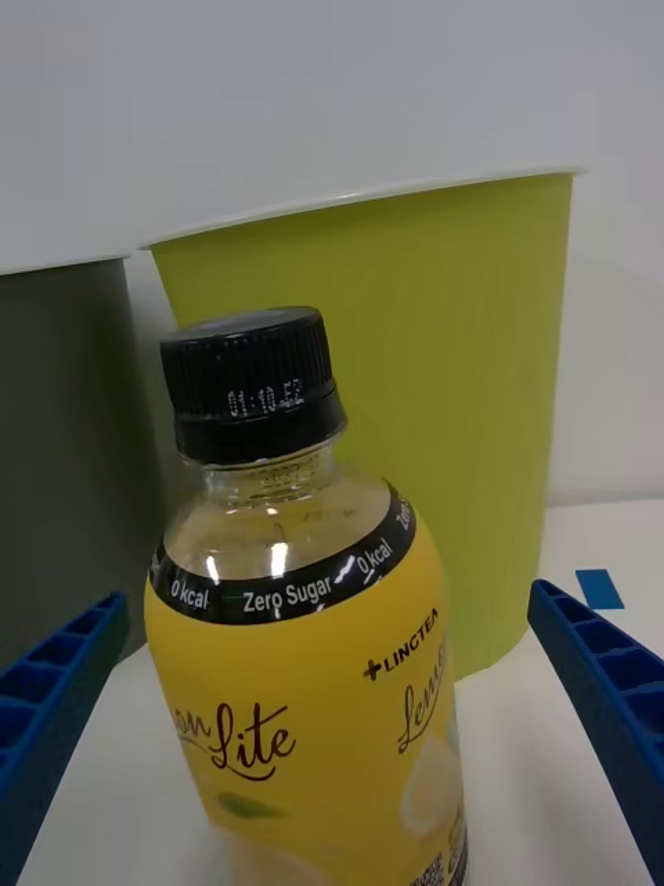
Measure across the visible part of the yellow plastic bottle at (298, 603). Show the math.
Actual size ≈ 5.6 cm
Edges: (145, 619), (442, 589)
Size in pixels = √((442 - 145)² + (619 - 589)²) = 299 px
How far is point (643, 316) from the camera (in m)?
0.36
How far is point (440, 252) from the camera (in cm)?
18.5
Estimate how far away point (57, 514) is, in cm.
28.7
